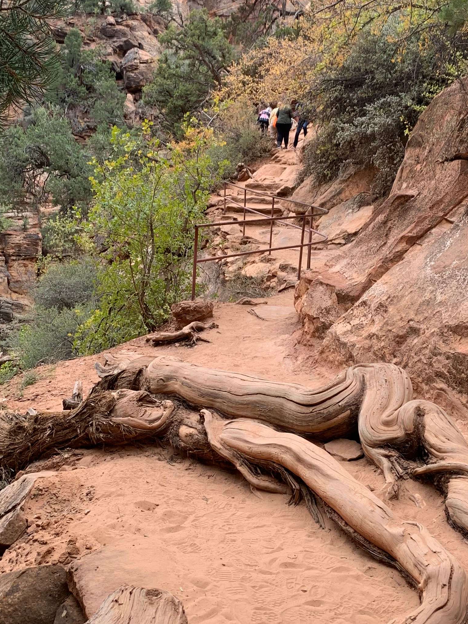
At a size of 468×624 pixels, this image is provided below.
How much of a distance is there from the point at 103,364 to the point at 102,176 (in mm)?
6185

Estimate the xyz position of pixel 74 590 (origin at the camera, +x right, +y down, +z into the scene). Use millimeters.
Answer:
(-921, 1612, 4226)

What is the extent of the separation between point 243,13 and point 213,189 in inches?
502

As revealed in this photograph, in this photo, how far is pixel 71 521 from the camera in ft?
17.2

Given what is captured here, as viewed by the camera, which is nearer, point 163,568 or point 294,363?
point 163,568

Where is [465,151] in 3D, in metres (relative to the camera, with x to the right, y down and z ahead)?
(2.50, -1.73, 7.49)

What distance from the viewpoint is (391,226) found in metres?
8.51

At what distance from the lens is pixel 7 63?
3.48m

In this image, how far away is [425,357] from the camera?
234 inches

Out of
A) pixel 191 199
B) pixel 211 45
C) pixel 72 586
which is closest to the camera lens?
pixel 72 586

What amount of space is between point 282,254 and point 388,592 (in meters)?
8.85

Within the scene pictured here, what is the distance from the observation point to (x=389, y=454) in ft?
17.2

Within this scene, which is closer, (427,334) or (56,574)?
(56,574)

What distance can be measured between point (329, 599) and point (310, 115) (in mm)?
11395

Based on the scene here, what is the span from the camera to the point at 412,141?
9024 mm

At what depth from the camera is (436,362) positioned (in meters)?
5.80

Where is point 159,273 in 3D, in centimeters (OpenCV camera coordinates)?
(-108, -57, 1039)

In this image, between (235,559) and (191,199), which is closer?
(235,559)

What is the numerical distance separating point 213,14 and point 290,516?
34063mm

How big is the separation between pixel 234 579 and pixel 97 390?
3006 millimetres

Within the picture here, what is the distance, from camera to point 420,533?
4261mm

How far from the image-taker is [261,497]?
5.54m

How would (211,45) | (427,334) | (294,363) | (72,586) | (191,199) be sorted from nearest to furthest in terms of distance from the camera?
(72,586) → (427,334) → (294,363) → (191,199) → (211,45)
